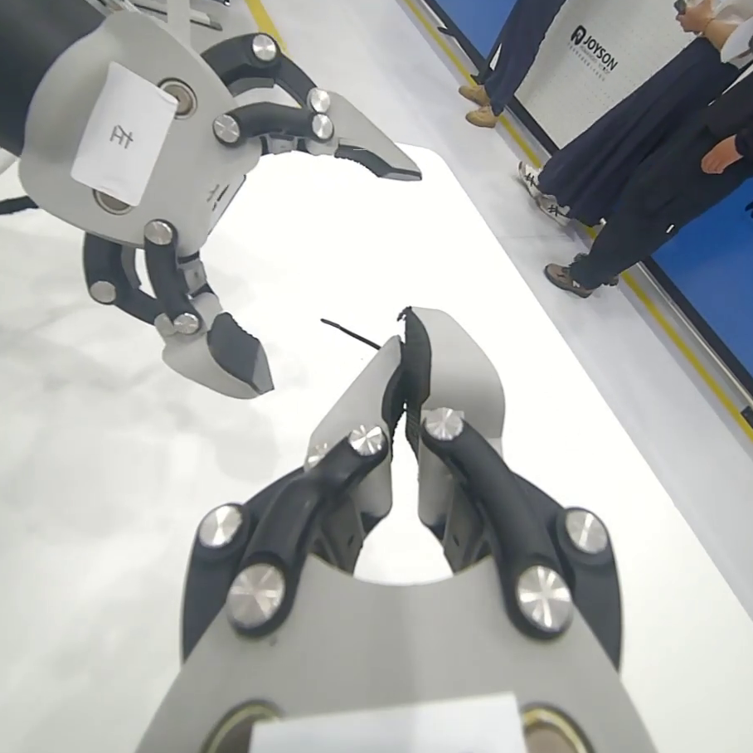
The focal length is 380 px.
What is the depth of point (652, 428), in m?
1.563
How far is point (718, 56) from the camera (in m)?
1.329
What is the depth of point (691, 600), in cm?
36.9
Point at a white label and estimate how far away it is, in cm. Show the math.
Position in the image: (131, 119)
Endpoints: (103, 192), (145, 80)
Span in pixels = sqrt((145 - 103)^2 + (192 - 80)^2) = 120 px
True span: about 3.9 cm
Distance = focal length * true span / span in pixels = 380 * 3.9 / 120 = 12.3 cm
